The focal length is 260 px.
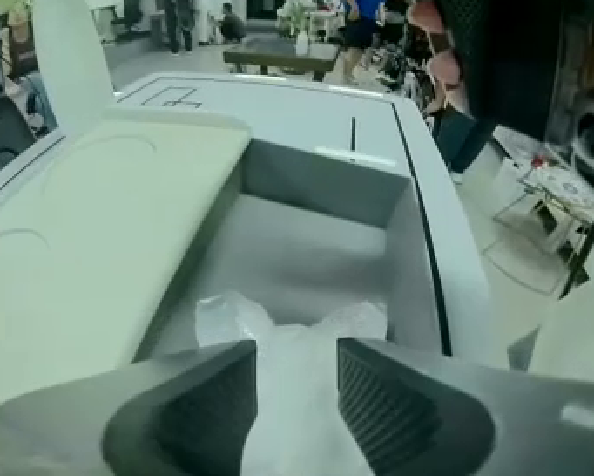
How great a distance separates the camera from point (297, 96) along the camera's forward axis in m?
0.415

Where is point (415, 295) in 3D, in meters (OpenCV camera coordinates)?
(0.067, 0.034, 0.144)

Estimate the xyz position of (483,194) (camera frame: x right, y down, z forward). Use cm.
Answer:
(119.5, -25.3, 147.3)

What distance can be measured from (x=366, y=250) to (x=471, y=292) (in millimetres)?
95

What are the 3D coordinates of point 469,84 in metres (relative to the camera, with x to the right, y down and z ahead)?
(0.070, -0.060, 0.084)

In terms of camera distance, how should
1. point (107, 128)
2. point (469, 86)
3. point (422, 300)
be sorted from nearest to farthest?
point (469, 86)
point (422, 300)
point (107, 128)

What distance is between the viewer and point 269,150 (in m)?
0.189

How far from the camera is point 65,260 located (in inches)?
3.72

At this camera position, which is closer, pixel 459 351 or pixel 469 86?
pixel 469 86

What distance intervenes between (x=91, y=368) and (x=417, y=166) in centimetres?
34.3

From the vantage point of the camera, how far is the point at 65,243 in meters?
0.100

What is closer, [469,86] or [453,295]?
[469,86]

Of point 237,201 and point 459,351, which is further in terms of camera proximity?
point 237,201

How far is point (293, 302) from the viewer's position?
169 mm

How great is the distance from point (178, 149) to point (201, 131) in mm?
26

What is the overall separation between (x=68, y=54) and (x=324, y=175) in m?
0.274

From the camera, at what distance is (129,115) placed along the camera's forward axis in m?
0.180

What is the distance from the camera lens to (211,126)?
0.178m

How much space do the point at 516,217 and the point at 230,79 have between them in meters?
1.744

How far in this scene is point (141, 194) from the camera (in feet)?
0.417

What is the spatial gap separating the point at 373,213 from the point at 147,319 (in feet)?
0.569

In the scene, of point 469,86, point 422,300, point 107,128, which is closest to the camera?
point 469,86

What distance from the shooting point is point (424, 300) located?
13.4 cm
